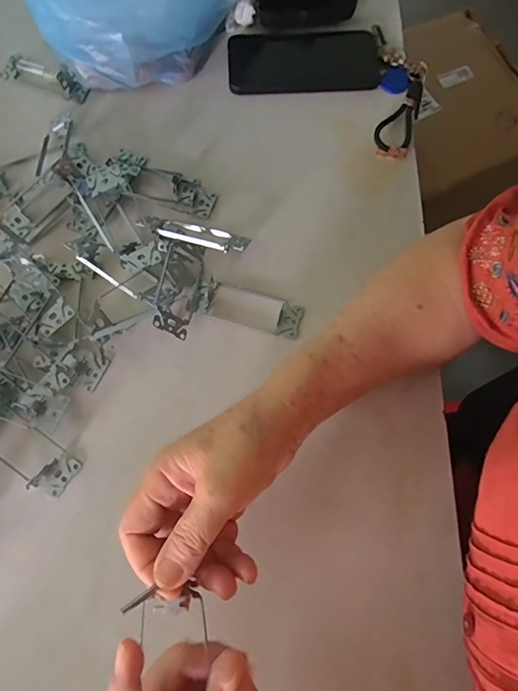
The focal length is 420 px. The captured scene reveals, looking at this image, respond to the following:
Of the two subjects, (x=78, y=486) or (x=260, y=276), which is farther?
(x=260, y=276)

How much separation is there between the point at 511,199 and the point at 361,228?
0.466ft

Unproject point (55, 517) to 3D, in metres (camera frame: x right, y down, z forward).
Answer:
(-0.165, 0.140, 0.346)

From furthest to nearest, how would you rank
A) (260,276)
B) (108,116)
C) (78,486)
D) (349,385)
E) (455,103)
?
(455,103), (108,116), (260,276), (78,486), (349,385)

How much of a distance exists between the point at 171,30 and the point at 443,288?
0.375 m

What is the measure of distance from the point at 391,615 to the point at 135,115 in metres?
0.531

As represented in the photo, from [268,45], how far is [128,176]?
0.241 metres

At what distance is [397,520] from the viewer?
0.343 m

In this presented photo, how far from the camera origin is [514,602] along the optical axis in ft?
0.746

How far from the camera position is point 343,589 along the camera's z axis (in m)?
0.330

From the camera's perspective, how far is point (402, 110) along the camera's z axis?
1.507 ft

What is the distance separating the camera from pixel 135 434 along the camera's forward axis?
36.9 cm

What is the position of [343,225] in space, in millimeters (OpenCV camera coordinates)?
(86, -122, 428)

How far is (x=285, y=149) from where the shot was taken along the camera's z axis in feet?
1.471

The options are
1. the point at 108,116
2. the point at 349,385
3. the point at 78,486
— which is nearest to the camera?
the point at 349,385

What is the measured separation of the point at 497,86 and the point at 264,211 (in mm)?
751

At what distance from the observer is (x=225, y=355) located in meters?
0.390

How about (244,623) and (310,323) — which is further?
(310,323)

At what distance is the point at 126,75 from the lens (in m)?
0.448

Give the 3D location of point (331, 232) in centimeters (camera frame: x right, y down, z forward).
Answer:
(7.3, -11.3, 42.4)

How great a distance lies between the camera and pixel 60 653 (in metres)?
0.317

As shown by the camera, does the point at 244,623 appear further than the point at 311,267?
No

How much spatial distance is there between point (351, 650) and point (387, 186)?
0.414 metres
